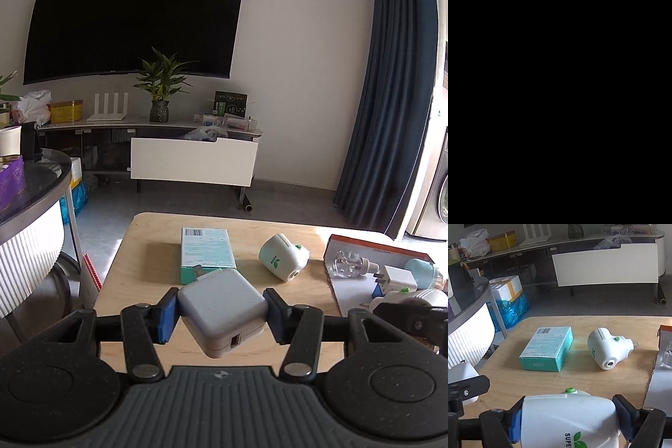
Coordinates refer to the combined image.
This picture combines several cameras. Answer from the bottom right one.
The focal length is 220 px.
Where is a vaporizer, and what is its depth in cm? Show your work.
Position in the image: (606, 352)
Edge pixels: (599, 327), (622, 360)
Size in the image = sqrt((622 - 599)^2 + (360 - 327)^2) = 40 px
True size: about 6.3 cm
Depth = focal length * true size / size in the image = 220 * 6.3 / 40 = 34.6 cm
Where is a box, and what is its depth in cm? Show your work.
Position in the image: (547, 352)
Edge pixels: (523, 349), (569, 349)
Size in the image = 569 - 523 = 46 px
True size: about 8.1 cm
Depth = focal length * true size / size in the image = 220 * 8.1 / 46 = 38.7 cm
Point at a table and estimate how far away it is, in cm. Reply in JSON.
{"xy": [499, 376], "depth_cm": 38.1}
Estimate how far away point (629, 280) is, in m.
1.163
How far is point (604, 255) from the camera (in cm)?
109.2
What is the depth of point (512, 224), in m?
1.501
